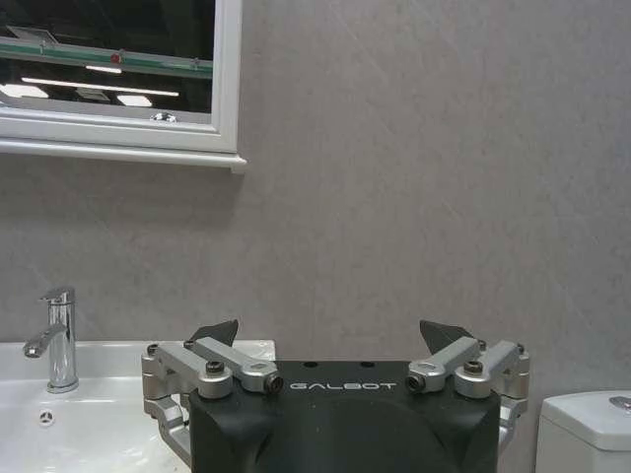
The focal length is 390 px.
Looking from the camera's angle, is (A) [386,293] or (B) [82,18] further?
(A) [386,293]

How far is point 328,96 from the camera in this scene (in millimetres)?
868

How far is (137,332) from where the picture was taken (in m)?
0.820

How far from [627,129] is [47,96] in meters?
1.360

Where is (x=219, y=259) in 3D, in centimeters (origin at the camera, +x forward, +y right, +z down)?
(84.3, -19.7, 4.5)

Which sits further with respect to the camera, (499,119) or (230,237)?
(499,119)

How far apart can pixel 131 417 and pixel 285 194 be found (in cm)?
53.1

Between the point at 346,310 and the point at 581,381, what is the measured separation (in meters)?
0.682

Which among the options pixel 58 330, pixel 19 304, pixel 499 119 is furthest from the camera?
pixel 499 119

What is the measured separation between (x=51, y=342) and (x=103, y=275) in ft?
0.512

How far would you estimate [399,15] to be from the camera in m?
0.887

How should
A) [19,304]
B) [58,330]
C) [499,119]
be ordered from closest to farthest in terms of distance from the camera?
[58,330]
[19,304]
[499,119]

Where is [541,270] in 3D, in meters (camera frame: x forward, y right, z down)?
(0.980, 0.597, 0.081)

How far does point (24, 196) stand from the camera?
77.0 cm

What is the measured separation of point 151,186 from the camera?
0.811m

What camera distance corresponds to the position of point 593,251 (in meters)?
1.004

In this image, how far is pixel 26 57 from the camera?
69.2cm

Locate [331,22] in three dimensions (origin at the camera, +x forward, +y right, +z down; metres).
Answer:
(0.861, 0.050, -0.490)

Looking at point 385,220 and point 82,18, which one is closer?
point 82,18

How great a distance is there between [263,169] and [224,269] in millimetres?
236

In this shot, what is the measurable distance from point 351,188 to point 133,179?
47.3 cm

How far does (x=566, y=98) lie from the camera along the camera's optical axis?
0.970 m

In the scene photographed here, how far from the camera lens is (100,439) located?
2.234 feet
